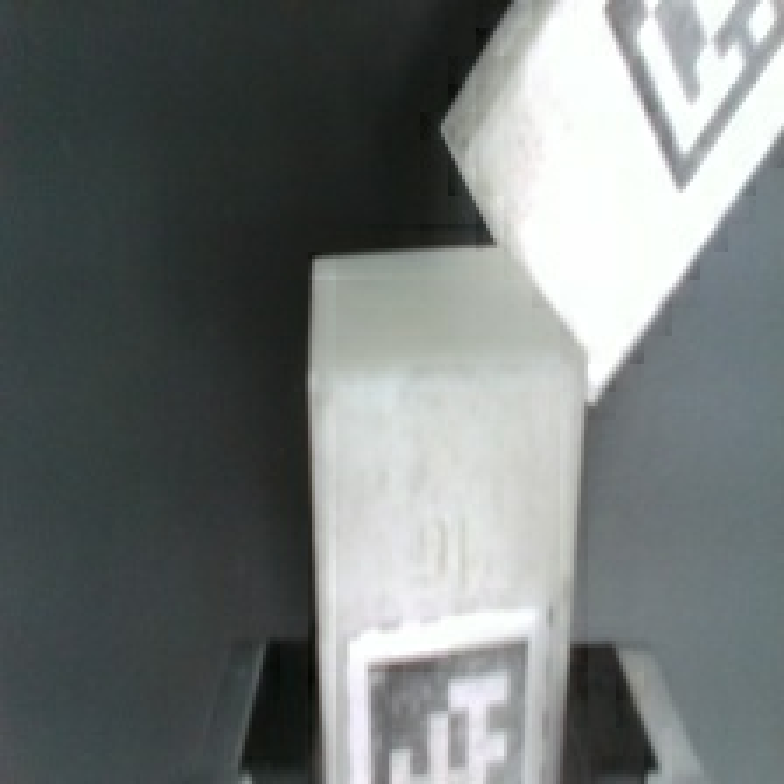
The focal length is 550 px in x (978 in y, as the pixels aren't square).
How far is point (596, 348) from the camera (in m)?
0.089
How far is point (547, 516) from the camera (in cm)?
6.8
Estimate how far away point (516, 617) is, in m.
0.071
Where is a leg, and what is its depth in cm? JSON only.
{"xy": [449, 491], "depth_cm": 6.6}
